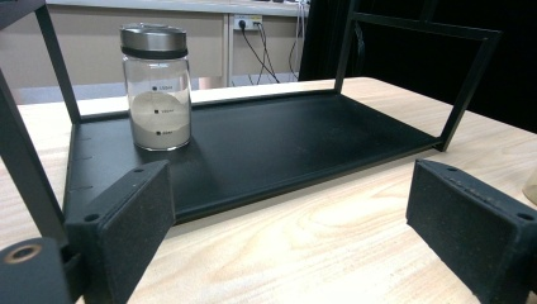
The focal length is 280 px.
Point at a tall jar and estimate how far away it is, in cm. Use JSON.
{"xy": [153, 42], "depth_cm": 21.8}
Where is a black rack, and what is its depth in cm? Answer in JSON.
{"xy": [275, 142], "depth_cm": 30.6}
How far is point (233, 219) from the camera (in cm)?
20.9
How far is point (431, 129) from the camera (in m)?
0.40
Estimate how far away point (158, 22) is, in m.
1.40
